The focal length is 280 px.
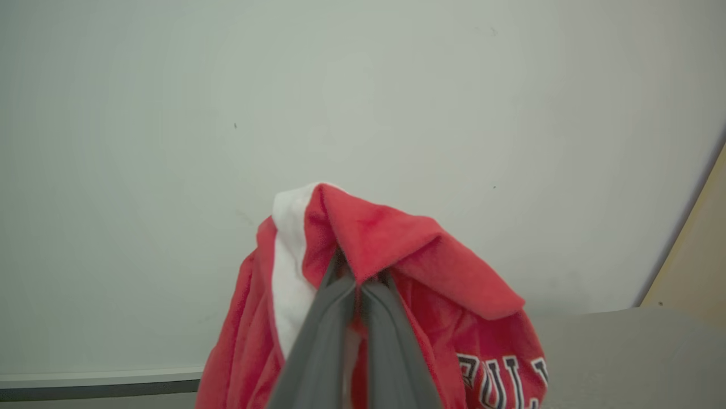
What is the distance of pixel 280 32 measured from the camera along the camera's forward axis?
422mm

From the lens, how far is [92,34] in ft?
1.221

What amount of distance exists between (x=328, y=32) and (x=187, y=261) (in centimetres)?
47.1

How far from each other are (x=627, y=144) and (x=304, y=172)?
747 millimetres

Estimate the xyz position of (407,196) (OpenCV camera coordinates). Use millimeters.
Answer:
(94, -64, 562)

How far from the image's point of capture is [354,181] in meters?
0.529

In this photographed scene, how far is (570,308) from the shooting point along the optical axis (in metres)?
0.795

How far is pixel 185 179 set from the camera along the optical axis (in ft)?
1.534

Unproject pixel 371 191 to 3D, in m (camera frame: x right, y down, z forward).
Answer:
(0.019, -0.071, 0.542)

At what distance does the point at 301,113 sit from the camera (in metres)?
0.469

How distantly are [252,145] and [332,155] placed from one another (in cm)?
13.6

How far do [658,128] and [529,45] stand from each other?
0.433 metres

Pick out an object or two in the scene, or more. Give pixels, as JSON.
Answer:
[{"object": "red garment", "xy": [396, 255]}]

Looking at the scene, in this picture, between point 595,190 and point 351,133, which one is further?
point 595,190

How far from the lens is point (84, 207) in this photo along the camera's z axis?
17.61 inches

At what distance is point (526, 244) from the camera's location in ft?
2.193

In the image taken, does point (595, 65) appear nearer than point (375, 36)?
No
